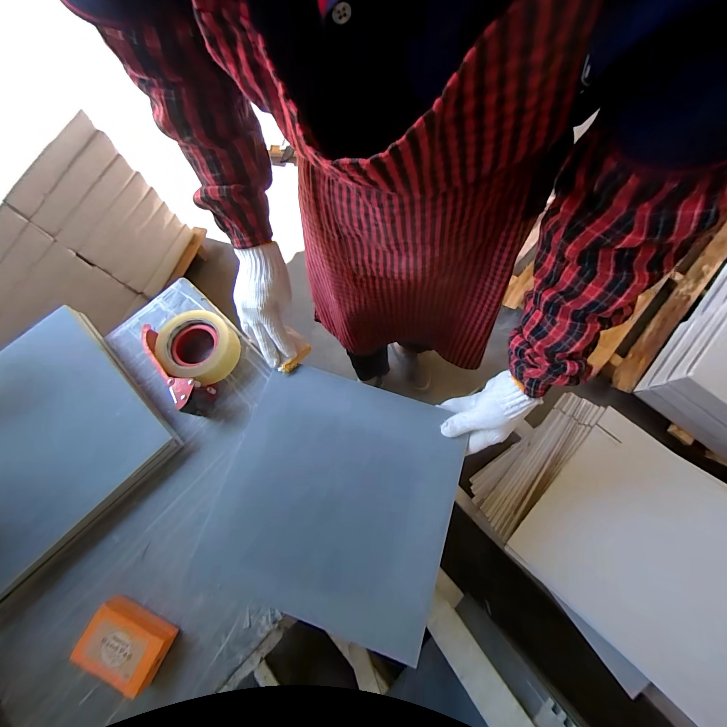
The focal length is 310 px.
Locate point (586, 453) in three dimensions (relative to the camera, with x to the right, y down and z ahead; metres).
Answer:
(0.457, 0.184, 0.636)

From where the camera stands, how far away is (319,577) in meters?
0.387

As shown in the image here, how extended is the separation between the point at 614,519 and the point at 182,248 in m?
1.506

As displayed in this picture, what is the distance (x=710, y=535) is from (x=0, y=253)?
1.624 meters

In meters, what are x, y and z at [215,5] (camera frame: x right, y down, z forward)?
(-0.072, -0.175, 0.151)

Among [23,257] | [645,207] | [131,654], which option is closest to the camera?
[645,207]

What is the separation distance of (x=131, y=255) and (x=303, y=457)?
102.3 cm

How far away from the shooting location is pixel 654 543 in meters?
0.572

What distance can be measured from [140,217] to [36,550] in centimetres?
100.6

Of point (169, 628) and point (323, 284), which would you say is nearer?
point (169, 628)

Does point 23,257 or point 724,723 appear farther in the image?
point 23,257

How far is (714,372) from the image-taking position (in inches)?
41.78

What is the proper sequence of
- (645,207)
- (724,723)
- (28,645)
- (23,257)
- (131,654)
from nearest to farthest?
(645,207), (131,654), (28,645), (724,723), (23,257)

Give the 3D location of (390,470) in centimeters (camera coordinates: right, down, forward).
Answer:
(3.8, 15.0, 43.2)

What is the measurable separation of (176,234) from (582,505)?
146.2cm

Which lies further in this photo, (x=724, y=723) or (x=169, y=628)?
(x=724, y=723)

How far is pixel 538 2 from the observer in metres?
0.129

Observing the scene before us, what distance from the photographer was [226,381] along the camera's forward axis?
19.02 inches

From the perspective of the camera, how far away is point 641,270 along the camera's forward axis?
240 millimetres

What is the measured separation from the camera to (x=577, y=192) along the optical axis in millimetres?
232

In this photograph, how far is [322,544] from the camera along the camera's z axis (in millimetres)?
402

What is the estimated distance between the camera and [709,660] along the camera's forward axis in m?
0.494

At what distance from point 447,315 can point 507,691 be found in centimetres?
61.2
